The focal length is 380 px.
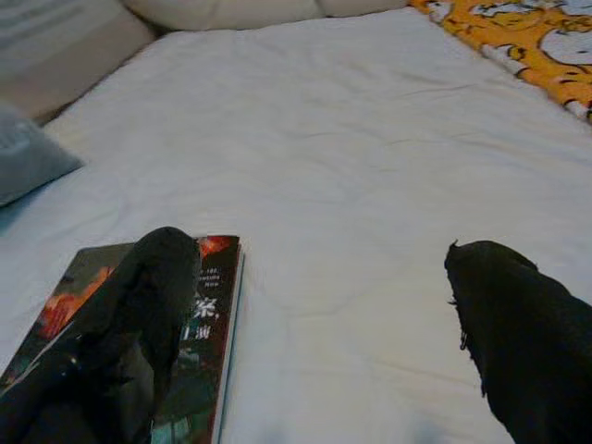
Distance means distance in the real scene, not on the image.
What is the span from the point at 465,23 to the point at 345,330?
2.540 feet

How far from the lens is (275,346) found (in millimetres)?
247

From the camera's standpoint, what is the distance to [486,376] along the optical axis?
0.080 m

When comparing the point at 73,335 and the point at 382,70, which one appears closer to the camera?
the point at 73,335

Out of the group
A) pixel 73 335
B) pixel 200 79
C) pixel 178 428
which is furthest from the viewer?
pixel 200 79

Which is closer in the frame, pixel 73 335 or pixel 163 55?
pixel 73 335

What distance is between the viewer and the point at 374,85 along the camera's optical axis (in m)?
0.590

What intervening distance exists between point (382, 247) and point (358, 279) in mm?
42

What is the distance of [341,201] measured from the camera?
365 millimetres

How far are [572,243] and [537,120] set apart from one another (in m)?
0.224

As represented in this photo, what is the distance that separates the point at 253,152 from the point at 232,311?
240 mm

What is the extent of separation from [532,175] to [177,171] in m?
0.380

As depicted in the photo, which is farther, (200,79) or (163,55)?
(163,55)

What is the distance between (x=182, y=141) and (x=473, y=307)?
46.0 centimetres

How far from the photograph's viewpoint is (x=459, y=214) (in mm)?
338

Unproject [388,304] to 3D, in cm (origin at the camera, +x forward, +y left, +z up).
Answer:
(26.6, -6.5, -6.2)

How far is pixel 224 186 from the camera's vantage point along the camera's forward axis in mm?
399

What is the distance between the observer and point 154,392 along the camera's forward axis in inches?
2.72

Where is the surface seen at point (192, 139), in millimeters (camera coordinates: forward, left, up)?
(493, 138, 103)

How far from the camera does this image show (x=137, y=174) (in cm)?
43.0

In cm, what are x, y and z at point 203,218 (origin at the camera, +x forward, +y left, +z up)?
(35.7, 9.0, -0.1)

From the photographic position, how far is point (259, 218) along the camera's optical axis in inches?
13.82

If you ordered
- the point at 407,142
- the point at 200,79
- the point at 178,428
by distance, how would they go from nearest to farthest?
the point at 178,428, the point at 407,142, the point at 200,79
